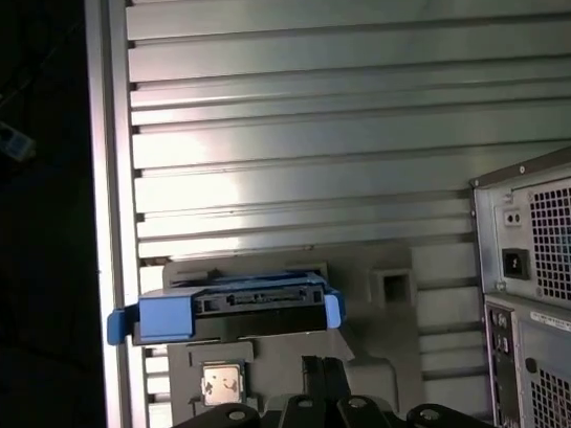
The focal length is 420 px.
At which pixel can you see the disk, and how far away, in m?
(236, 315), 0.212 m

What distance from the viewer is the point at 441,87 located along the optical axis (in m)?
0.378

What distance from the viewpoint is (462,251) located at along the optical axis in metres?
0.368

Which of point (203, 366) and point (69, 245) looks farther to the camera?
point (69, 245)

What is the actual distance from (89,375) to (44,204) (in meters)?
0.506

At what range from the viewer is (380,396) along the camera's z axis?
0.712ft

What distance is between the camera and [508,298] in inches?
12.61

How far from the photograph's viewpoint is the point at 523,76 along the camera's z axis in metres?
0.378

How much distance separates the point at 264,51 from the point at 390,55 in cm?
11.6

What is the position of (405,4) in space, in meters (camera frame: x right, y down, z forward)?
(0.113, -0.196, 0.382)

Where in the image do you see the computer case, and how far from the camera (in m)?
(558, 274), 0.273 m

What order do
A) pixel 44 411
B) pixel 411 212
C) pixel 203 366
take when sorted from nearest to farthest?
1. pixel 203 366
2. pixel 411 212
3. pixel 44 411

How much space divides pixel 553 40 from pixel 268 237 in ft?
1.064

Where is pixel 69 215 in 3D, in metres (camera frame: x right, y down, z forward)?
(-0.622, 0.003, 1.204)

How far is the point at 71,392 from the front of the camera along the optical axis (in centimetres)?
117.6

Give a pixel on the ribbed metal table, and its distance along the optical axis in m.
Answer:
(329, 117), 0.377 m

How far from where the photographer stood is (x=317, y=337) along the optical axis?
0.357 metres

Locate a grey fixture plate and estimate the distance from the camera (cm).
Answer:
(380, 328), 35.9 cm

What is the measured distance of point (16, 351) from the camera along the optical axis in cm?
117.9

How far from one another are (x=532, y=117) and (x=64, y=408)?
1.336m

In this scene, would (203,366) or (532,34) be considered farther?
(532,34)
